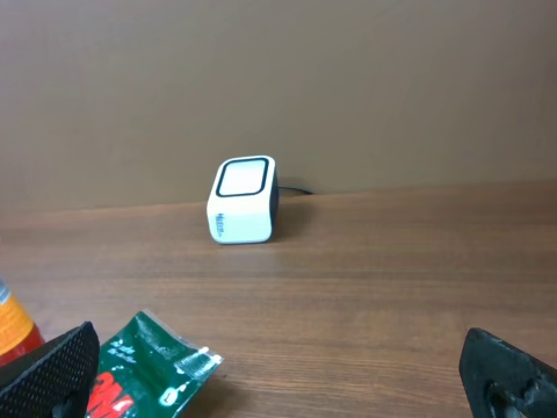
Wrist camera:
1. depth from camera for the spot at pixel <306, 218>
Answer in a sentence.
The distance from the camera to the spot at pixel <306, 218> is 57.2 centimeters.
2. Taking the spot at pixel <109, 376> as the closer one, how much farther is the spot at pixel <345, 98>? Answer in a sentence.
Relative to the camera, the spot at pixel <345, 98> is deeper than the spot at pixel <109, 376> by 24.9 centimeters.
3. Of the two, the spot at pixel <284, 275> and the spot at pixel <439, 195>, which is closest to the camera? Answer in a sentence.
Between the spot at pixel <284, 275> and the spot at pixel <439, 195>, the lens is nearest to the spot at pixel <284, 275>.
